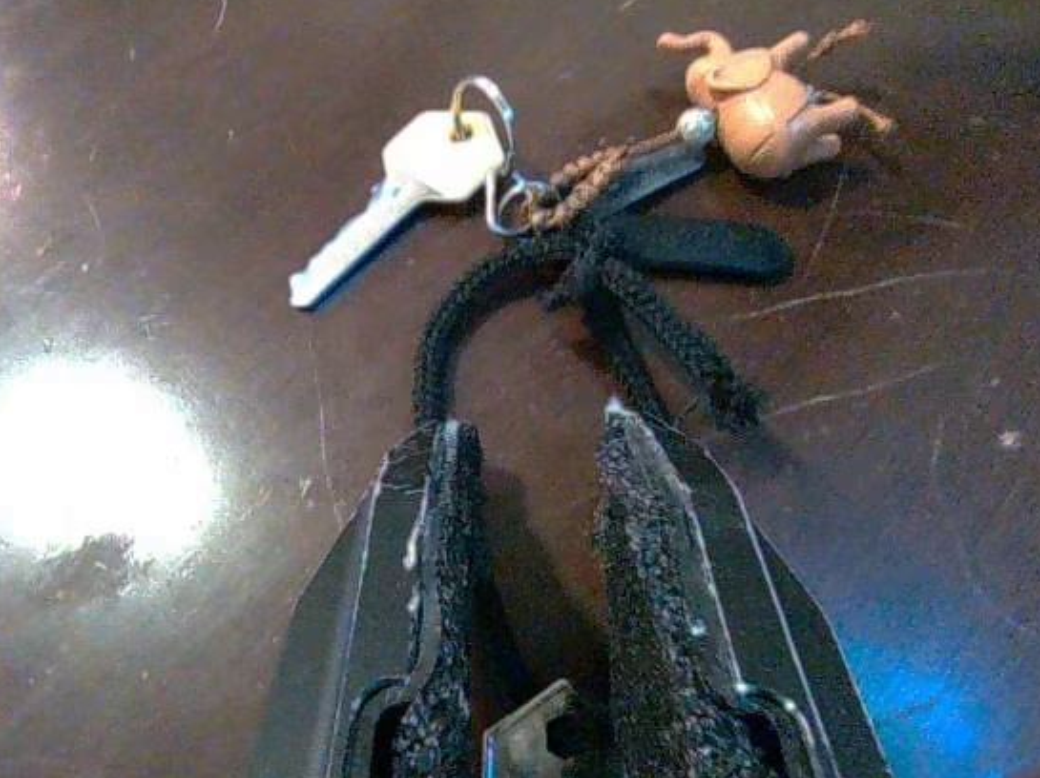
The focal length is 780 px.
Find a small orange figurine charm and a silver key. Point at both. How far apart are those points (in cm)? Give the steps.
Small orange figurine charm: at (777, 124), depth ≈ 12.8 cm
Silver key: at (434, 166), depth ≈ 14.3 cm
Offset across the image ≈ 5.7 cm
Depth offset = 14.3 − 12.8 = 1.5 cm
Distance = √(offset across the image² + depth offset²) = √(5.7² + 1.5²) = 5.9 cm
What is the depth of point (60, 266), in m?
0.147
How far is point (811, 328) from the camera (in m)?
0.130
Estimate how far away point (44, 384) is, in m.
0.135
